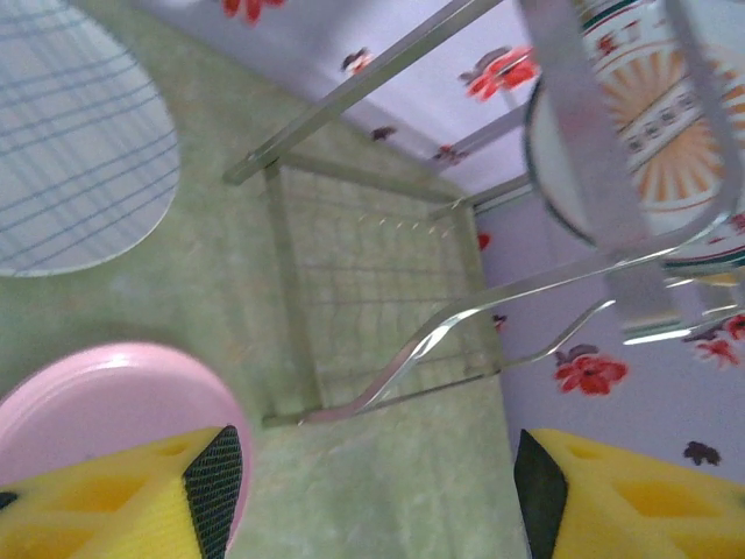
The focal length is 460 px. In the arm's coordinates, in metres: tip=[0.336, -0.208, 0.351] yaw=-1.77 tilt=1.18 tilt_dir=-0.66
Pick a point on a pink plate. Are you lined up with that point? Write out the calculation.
Pink plate: pixel (118, 396)
Going straight down, the gripper lands at: (12, 474)
Offset right in the image ≈ 0.051 m
Offset up in the image ≈ 0.060 m
Image right, in the arm's axes = (cos(yaw), sin(yaw)) = (cos(-1.77), sin(-1.77)) = (-0.198, -0.980)
Image up, in the arm's axes = (-sin(yaw), cos(yaw)) = (0.980, -0.198)
Move = offset right × image right + offset up × image up = 0.051 × (-0.198, -0.980) + 0.060 × (0.980, -0.198) = (0.049, -0.062) m
Target = tip + move = (0.336, -0.208) + (0.049, -0.062) = (0.385, -0.270) m
Distance to move = √(0.049² + (-0.062)²) = 0.079 m
Lined up (within 0.02 m)? 0.079 ≥ 0.02, so no
